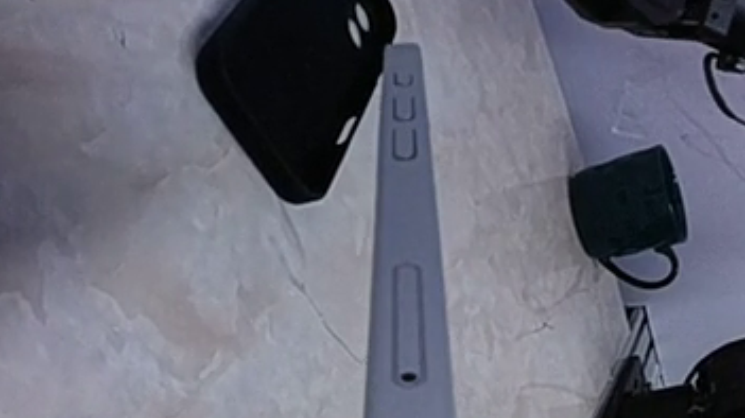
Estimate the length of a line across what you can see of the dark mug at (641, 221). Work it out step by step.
Physical size ~ 9.4 cm
Opposite edges: (580, 242), (683, 208)
Size in pixels = sqrt((683 - 580)**2 + (242 - 208)**2) = 108 px
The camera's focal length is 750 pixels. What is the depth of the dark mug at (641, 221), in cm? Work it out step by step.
Distance = focal length * physical size / size in pixels = 750 * 9.4 / 108 = 65.3 cm
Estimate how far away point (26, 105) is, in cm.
19.2
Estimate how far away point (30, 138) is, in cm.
19.0
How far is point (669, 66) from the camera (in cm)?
75.2
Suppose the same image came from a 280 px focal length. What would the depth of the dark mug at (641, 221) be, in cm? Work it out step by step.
Distance = focal length * physical size / size in pixels = 280 * 9.4 / 108 = 24.4 cm
